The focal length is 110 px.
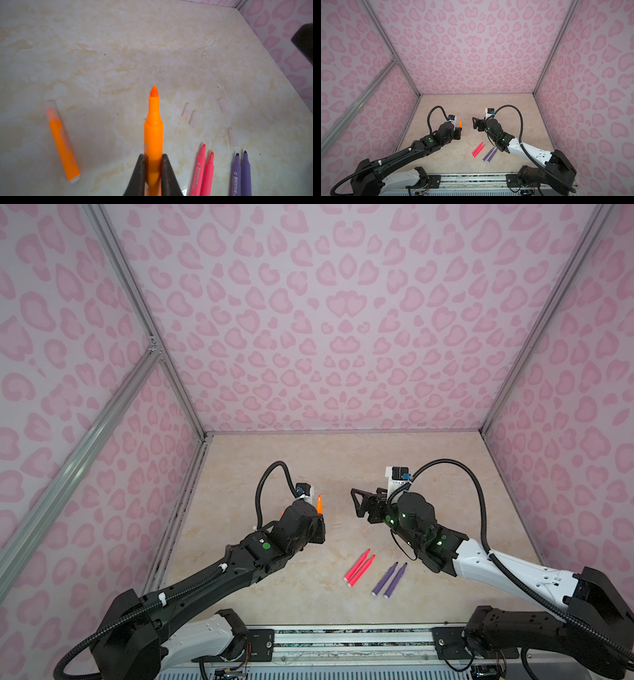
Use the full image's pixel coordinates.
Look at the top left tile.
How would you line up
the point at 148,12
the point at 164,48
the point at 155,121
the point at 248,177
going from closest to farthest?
the point at 155,121, the point at 248,177, the point at 164,48, the point at 148,12

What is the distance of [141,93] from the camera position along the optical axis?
25.7 centimetres

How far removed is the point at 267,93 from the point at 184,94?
1.065ft

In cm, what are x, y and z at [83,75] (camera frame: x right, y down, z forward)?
(-14.8, -4.4, 23.8)

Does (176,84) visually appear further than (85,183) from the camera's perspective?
Yes

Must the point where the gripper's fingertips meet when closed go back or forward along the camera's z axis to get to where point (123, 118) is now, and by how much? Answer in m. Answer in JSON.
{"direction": "forward", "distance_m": 0.132}

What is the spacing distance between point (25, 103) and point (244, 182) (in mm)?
452

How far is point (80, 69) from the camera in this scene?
241 millimetres

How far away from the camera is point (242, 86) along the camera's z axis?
36.0 centimetres

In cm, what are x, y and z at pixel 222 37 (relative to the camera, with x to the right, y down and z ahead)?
(28.2, -22.7, 43.8)

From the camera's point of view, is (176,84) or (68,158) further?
(176,84)

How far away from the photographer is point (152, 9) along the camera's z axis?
0.39 meters

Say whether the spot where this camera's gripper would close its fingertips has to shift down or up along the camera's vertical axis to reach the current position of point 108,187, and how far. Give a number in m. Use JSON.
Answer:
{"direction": "down", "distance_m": 0.087}

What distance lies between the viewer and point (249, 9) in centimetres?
56.8

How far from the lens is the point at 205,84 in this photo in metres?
0.32

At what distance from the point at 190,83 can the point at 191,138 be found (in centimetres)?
13.9

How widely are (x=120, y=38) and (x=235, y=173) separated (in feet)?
1.34

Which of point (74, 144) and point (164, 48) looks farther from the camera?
point (164, 48)

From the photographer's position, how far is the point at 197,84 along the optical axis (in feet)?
1.02

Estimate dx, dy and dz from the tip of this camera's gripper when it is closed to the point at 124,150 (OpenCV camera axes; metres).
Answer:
(-0.051, 0.041, 0.111)

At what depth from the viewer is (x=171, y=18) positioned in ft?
1.30

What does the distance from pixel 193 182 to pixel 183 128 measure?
9.7 cm

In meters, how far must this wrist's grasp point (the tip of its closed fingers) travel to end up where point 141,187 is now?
0.04

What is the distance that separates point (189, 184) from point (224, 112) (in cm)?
19.4

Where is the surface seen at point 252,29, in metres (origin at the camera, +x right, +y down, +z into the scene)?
(0.524, -0.334, 0.569)

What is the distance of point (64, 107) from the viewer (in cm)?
20.6

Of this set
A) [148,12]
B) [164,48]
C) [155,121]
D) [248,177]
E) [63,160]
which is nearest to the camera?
[155,121]
